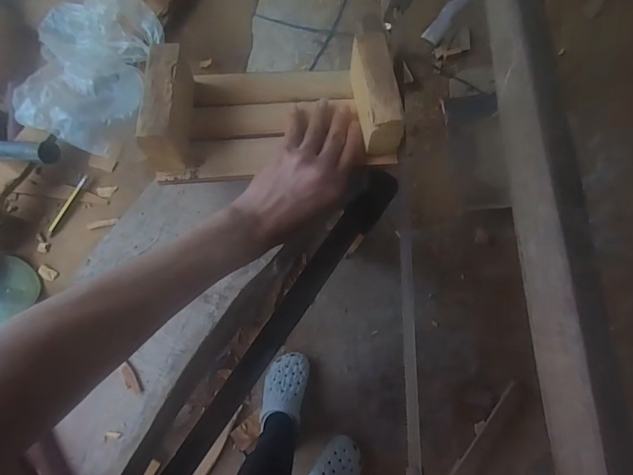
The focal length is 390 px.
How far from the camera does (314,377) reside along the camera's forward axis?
114.6 centimetres

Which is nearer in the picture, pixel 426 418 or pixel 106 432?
pixel 106 432

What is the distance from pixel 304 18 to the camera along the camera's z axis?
125.9cm

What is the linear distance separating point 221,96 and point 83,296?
0.28m

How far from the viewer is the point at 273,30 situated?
126.6cm

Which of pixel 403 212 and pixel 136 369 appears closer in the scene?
pixel 136 369

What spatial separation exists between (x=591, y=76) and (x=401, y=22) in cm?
62.1

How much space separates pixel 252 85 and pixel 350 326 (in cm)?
82.2

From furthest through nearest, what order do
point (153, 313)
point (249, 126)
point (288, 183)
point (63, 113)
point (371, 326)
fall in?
point (371, 326)
point (63, 113)
point (249, 126)
point (288, 183)
point (153, 313)

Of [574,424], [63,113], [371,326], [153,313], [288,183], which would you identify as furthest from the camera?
[371,326]

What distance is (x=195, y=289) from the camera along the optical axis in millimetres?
337

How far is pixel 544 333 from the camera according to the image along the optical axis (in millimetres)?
207

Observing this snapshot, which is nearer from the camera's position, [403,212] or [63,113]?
[63,113]

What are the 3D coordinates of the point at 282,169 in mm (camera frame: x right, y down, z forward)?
(-32, -64, 370)

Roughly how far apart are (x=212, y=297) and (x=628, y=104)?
4.515 feet

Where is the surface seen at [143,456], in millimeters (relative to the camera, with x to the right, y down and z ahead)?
(-195, 247, 443)

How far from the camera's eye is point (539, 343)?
0.21 metres

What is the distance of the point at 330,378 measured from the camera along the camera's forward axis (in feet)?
3.72

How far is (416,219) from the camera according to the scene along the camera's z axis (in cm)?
117.6

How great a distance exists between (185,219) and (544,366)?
37.7cm

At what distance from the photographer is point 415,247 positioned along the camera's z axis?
1187 mm

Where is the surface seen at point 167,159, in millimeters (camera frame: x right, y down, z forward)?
(-148, -77, 388)

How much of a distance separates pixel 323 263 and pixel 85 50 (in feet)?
1.31
